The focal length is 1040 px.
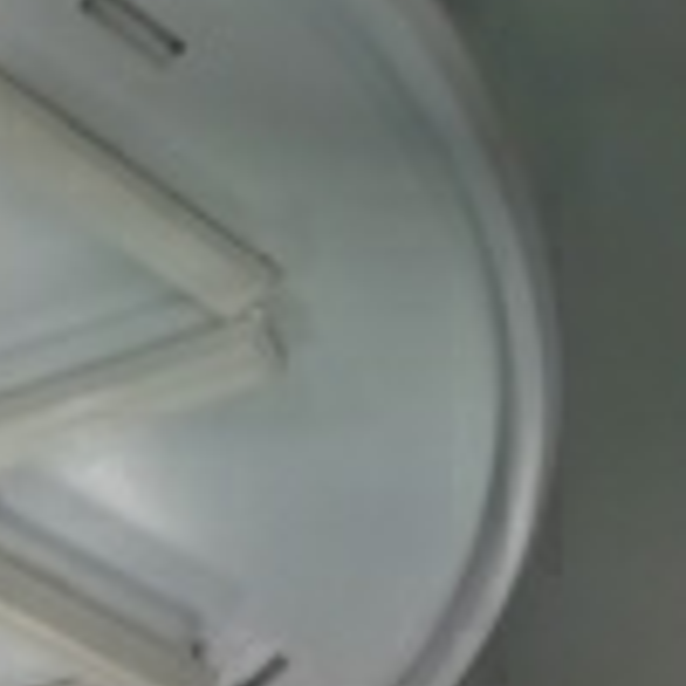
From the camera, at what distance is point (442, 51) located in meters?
0.160

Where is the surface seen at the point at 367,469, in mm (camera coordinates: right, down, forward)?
(5, 25, 204)

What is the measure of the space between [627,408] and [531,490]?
0.114 metres

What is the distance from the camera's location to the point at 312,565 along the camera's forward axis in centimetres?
21.8

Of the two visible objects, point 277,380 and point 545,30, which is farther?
point 545,30

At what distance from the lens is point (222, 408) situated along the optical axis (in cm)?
19.9

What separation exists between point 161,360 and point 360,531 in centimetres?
5.8

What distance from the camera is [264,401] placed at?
0.198 meters

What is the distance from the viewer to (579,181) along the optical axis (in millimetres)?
266

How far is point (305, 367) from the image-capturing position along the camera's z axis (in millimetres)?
194

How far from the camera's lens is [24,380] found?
0.622ft

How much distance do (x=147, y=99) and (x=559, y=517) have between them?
201mm

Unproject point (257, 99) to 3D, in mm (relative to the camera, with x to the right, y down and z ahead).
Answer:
(-14, -39, 169)

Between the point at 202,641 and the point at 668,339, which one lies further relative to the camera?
the point at 668,339

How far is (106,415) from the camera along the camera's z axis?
0.605 ft

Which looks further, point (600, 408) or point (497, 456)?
point (600, 408)

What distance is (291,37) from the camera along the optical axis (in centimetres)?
16.3

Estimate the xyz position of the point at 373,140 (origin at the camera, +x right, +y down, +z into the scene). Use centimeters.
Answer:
(0.5, -3.3, 17.0)

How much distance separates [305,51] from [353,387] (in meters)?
0.063

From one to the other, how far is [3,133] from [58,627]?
9.3 cm

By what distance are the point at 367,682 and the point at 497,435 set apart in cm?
7.4
